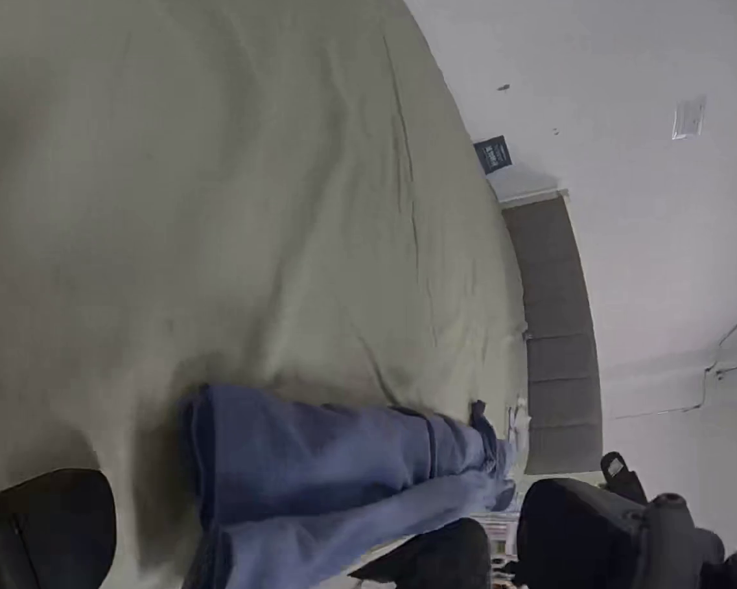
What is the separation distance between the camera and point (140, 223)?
114mm

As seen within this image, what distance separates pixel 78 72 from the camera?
89 millimetres

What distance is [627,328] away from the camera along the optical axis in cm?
302.3

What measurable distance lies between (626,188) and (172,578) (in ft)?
6.588

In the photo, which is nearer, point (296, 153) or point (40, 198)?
point (40, 198)

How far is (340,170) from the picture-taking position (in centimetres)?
25.2

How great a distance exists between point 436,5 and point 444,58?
19.6cm

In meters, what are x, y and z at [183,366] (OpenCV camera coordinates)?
(-0.069, 0.027, 0.123)

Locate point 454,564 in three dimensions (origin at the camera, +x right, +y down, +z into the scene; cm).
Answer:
(13.3, 37.5, 41.9)

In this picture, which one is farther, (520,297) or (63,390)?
(520,297)

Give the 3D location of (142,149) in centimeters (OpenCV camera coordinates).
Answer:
(-8.4, -5.7, 11.5)

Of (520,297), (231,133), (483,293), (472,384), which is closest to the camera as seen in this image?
(231,133)

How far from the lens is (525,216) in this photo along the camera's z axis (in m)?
1.519

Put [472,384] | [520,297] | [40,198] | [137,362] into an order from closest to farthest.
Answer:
[40,198] < [137,362] < [472,384] < [520,297]

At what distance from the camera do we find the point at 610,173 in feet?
4.630

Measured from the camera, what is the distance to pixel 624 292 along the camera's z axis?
239.6 cm

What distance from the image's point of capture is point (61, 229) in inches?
3.41

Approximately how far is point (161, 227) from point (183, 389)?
0.062m

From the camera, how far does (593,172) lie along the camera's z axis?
1422 millimetres

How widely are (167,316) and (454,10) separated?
1189mm

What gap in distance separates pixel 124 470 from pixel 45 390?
3.8 cm

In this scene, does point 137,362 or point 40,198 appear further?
point 137,362

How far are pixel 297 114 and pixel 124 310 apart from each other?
166 mm
